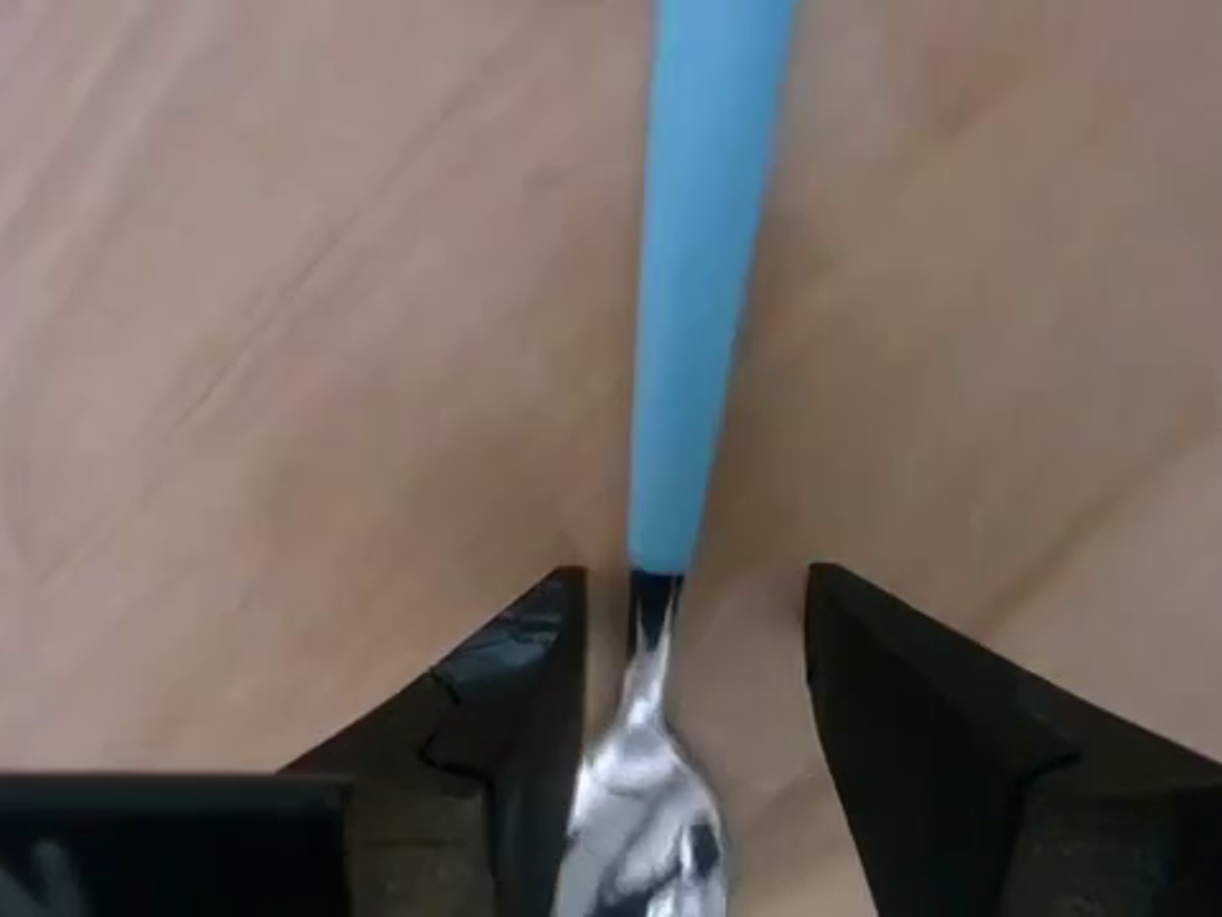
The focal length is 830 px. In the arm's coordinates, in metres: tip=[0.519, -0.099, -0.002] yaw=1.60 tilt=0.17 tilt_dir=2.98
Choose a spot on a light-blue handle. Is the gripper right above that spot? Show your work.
Light-blue handle: pixel (691, 225)
Going straight down, the gripper lands at: (686, 610)
Gap right in the picture ≈ -0.002 m
Gap up in the picture ≈ 0.048 m
Picture right, in the arm's axes = (cos(yaw), sin(yaw)) = (cos(1.60), sin(1.60)) = (-0.029, 1.000)
Picture up, in the arm's axes = (-sin(yaw), cos(yaw)) = (-1.000, -0.029)
Move = gap right × picture right + gap up × picture up = -0.002 × (-0.029, 1.000) + 0.048 × (-1.000, -0.029) = (-0.048, -0.003) m
Target = tip + move = (0.519, -0.099) + (-0.048, -0.003) = (0.471, -0.102) m
Distance to move = √((-0.048)² + (-0.003)²) = 0.048 m
Lined up (within 0.02 m)? 0.048 ≥ 0.02, so no
